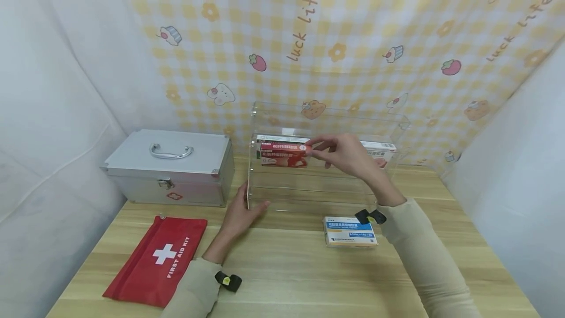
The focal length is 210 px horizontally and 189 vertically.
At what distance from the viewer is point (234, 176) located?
2.169ft

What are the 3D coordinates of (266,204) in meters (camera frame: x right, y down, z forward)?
(-0.049, 0.129, 0.525)

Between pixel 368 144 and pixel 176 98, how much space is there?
537 millimetres

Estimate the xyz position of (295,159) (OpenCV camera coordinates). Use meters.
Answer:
(0.022, 0.000, 0.458)

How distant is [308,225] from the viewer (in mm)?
556

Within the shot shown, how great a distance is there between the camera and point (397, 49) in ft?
1.499

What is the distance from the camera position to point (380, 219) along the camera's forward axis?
36.1 cm

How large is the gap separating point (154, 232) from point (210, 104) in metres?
0.388

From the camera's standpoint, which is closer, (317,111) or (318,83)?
(318,83)

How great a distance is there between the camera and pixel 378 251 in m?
0.518

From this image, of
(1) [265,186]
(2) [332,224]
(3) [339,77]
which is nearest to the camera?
(3) [339,77]

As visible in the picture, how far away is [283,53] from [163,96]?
0.357 m

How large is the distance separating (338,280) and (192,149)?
0.480 m

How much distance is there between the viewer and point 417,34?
0.440 metres

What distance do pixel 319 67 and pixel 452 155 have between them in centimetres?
58.0

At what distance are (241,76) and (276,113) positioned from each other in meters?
0.139

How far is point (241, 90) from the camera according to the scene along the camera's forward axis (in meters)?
0.556

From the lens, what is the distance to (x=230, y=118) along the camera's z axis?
0.624 m

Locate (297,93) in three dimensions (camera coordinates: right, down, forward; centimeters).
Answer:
(3.0, -18.7, 52.8)

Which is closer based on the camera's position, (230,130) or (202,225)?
(202,225)

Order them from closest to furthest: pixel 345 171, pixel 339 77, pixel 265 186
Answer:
pixel 345 171 → pixel 339 77 → pixel 265 186

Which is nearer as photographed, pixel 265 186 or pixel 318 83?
pixel 318 83

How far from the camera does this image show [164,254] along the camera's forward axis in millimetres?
439
